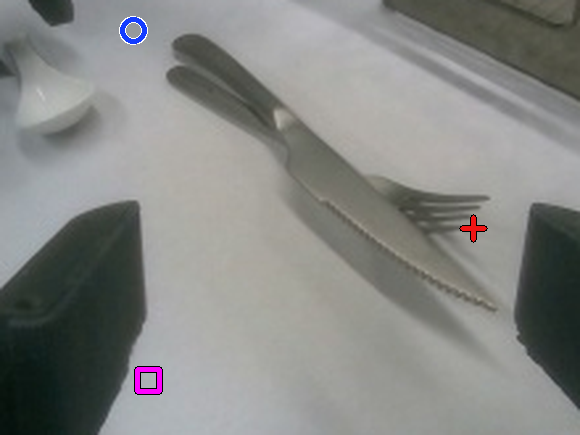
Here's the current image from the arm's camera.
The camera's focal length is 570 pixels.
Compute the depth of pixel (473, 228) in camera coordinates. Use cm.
21.3 centimetres
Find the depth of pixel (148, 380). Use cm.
19.6 centimetres
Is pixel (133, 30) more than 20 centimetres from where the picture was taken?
yes
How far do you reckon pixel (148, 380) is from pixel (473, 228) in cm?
12.8 centimetres
